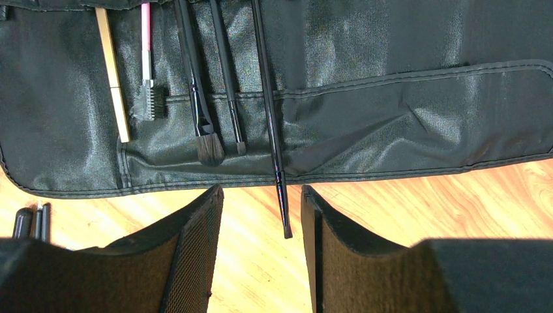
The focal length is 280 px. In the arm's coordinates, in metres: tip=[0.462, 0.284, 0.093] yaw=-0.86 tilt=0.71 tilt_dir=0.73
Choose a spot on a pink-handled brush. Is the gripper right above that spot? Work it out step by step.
Pink-handled brush: pixel (147, 110)
Going straight down, the gripper lands at: (267, 167)
Gap right in the picture ≈ -0.089 m
Gap up in the picture ≈ 0.042 m
Picture right, in the arm's axes = (cos(yaw), sin(yaw)) = (cos(-0.86), sin(-0.86)) = (0.652, -0.758)
Picture up, in the arm's axes = (-sin(yaw), cos(yaw)) = (0.758, 0.652)
Move = gap right × picture right + gap up × picture up = -0.089 × (0.652, -0.758) + 0.042 × (0.758, 0.652) = (-0.026, 0.095) m
Goal = tip + move = (0.462, 0.284) + (-0.026, 0.095) = (0.436, 0.379) m
Length of the move = √((-0.026)² + 0.095²) = 0.098 m
Lined up (within 0.02 m)? 0.098 ≥ 0.02, so no
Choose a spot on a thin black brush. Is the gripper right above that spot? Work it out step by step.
Thin black brush: pixel (227, 68)
Going straight down, the gripper lands at: (267, 167)
Gap right in the picture ≈ -0.029 m
Gap up in the picture ≈ 0.072 m
Picture right, in the arm's axes = (cos(yaw), sin(yaw)) = (cos(-0.86), sin(-0.86)) = (0.652, -0.758)
Picture up, in the arm's axes = (-sin(yaw), cos(yaw)) = (0.758, 0.652)
Move = gap right × picture right + gap up × picture up = -0.029 × (0.652, -0.758) + 0.072 × (0.758, 0.652) = (0.036, 0.069) m
Goal = tip + move = (0.462, 0.284) + (0.036, 0.069) = (0.498, 0.353) m
Length of the move = √(0.036² + 0.069²) = 0.078 m
Lined up (within 0.02 m)? 0.078 ≥ 0.02, so no
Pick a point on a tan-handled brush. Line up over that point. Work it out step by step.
Tan-handled brush: pixel (108, 50)
Going straight down, the gripper lands at: (267, 167)
Gap right in the picture ≈ -0.113 m
Gap up in the picture ≈ 0.085 m
Picture right, in the arm's axes = (cos(yaw), sin(yaw)) = (cos(-0.86), sin(-0.86)) = (0.652, -0.758)
Picture up, in the arm's axes = (-sin(yaw), cos(yaw)) = (0.758, 0.652)
Move = gap right × picture right + gap up × picture up = -0.113 × (0.652, -0.758) + 0.085 × (0.758, 0.652) = (-0.009, 0.141) m
Goal = tip + move = (0.462, 0.284) + (-0.009, 0.141) = (0.453, 0.425) m
Length of the move = √((-0.009)² + 0.141²) = 0.141 m
Lined up already (within 0.02 m)? 0.141 ≥ 0.02, so no
